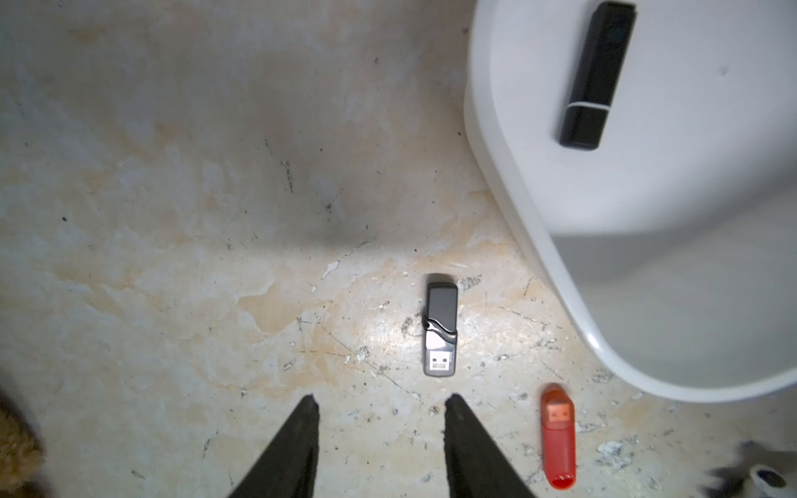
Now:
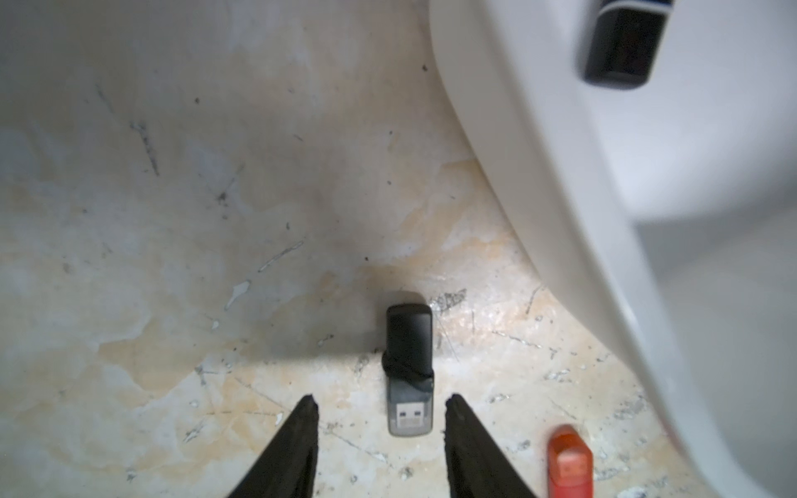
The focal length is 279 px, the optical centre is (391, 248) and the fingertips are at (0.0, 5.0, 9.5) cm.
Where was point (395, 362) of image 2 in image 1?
[430, 323]
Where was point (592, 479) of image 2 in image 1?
[575, 427]
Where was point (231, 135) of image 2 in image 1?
[338, 170]
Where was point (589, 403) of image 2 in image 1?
[572, 367]
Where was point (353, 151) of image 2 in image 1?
[412, 182]
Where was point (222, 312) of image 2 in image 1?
[319, 280]
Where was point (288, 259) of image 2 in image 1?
[365, 248]
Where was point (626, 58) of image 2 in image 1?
[583, 134]
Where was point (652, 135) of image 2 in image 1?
[606, 178]
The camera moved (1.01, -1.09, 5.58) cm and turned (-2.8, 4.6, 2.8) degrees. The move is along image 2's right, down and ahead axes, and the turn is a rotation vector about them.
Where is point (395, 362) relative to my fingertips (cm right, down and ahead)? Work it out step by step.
In image 1: (430, 323)
Lens distortion: small
Without the rotation = (430, 323) rotated by (2.8, -4.6, -2.8) degrees = (410, 307)
Shift in y = 307 − 362 = -55 px
Pixels from centre = 307 − 248 = 59 px
Depth = (focal length × move down − pixels from centre × move ahead) / shift = (279 × (-1.09) − 59 × 5.58) / (-55) = (-304.11 − 329.22) / (-55) = -633.33 / (-55) = 11.5 cm
Right of the camera ≈ 0.2 cm
Down from the camera ≈ 4.4 cm
From the fingertips = (right, down, depth) − fingertips = (0.2, 4.4, 11.5) − (0.0, 5.0, 9.5) = (0.2, -0.6, 2.0) cm
Would the fingertips close on that exact spot? no
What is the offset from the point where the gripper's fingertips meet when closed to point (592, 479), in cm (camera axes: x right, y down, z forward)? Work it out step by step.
In image 1: (575, 427)
Lens distortion: small
Without the rotation = (575, 427) rotated by (2.8, -4.6, -2.8) degrees = (547, 393)
Shift in y = 393 − 479 = -86 px
Pixels from centre = 393 − 248 = 145 px
Depth = (focal length × move down − pixels from centre × move ahead) / shift = (279 × (-1.09) − 145 × 5.58) / (-86) = (-304.11 − 809.1) / (-86) = -1113.21 / (-86) = 12.9 cm
Right of the camera ≈ 9.4 cm
Down from the camera ≈ 10.0 cm
From the fingertips = (right, down, depth) − fingertips = (9.4, 10.0, 12.9) − (0.0, 5.0, 9.5) = (9.4, 5.0, 3.4) cm
Would the fingertips close on that exact spot? no
